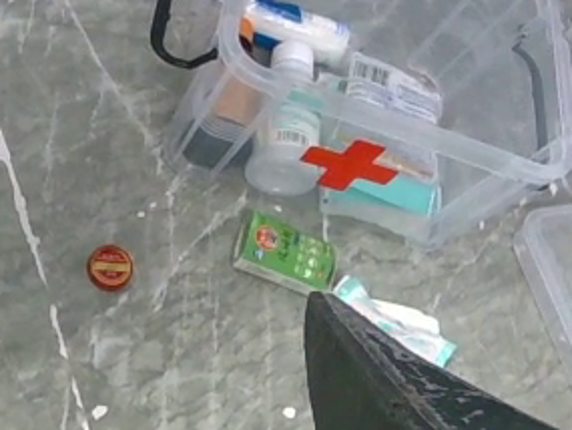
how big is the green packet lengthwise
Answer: 62 mm
